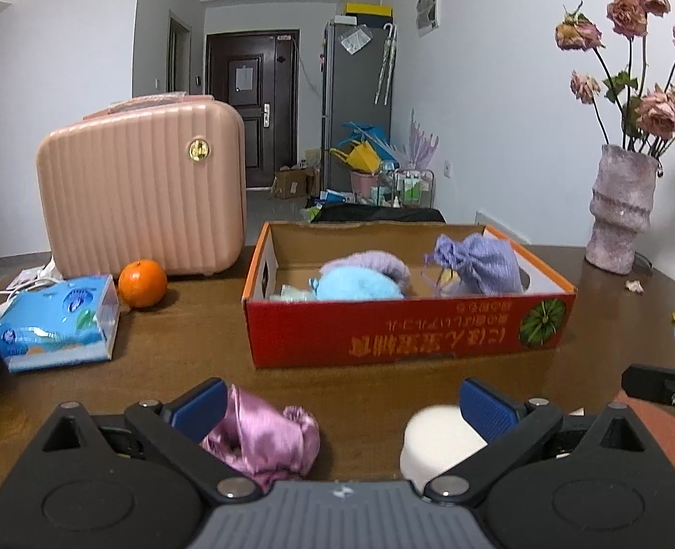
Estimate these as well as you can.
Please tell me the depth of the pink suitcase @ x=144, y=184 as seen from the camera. 0.41 meters
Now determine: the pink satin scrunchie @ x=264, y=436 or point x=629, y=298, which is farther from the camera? point x=629, y=298
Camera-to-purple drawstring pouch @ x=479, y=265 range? 0.32 meters
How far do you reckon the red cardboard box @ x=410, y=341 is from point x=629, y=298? 0.44 meters
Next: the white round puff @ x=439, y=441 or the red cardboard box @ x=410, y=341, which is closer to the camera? the white round puff
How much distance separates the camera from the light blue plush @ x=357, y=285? 0.34 meters
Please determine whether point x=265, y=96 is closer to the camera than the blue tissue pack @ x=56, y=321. no
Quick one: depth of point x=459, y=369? 0.32 meters
